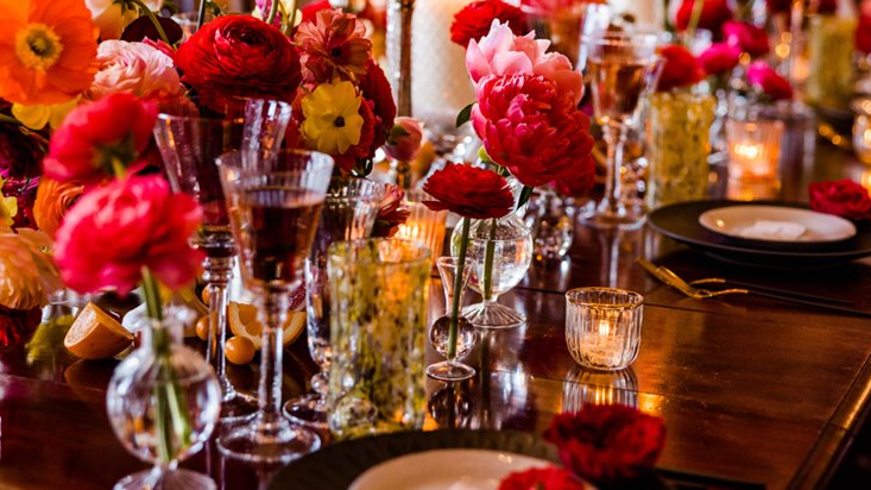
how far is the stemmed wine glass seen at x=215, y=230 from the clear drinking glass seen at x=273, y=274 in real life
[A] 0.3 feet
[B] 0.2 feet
[A]
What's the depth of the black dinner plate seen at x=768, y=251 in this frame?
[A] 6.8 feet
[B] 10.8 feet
[A]
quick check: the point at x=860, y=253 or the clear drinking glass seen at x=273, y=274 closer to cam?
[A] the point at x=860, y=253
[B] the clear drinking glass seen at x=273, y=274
[B]
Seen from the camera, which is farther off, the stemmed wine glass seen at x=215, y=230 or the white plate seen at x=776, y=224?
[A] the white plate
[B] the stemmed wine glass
[A]
